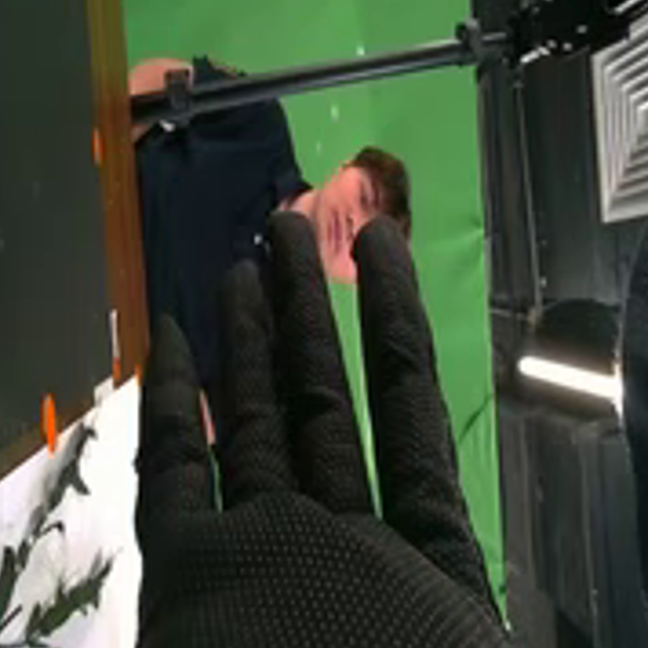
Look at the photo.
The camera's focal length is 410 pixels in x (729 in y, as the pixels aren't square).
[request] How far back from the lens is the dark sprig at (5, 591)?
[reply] About 0.177 m from the camera.
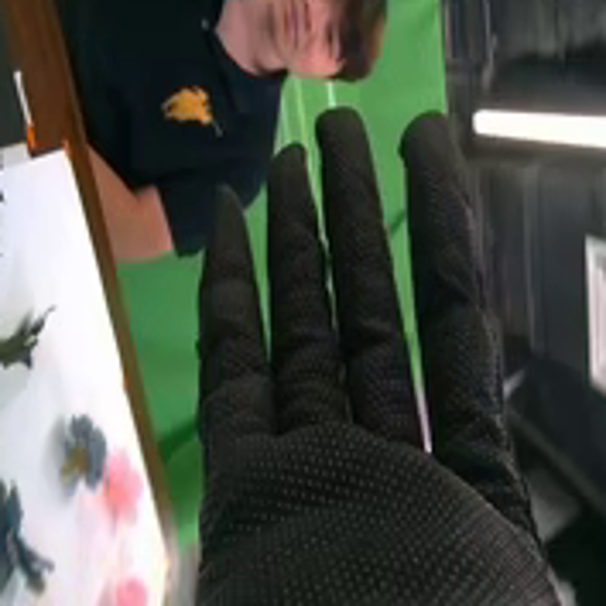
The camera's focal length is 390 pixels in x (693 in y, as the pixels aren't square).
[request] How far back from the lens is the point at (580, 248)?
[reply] About 1.936 m from the camera.
